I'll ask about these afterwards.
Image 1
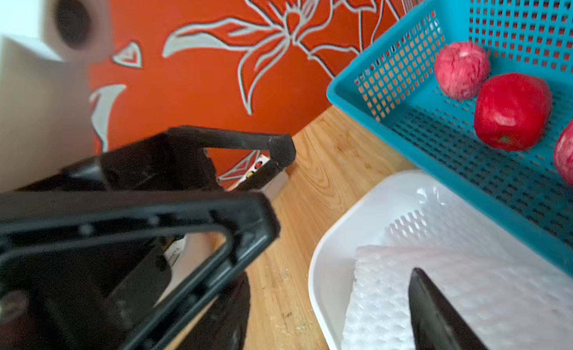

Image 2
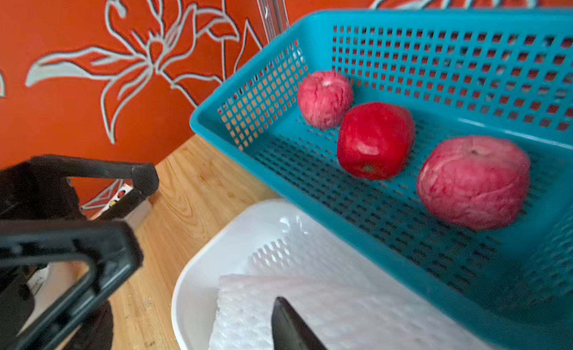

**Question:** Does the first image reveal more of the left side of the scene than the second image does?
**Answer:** yes

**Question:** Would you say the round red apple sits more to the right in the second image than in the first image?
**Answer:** no

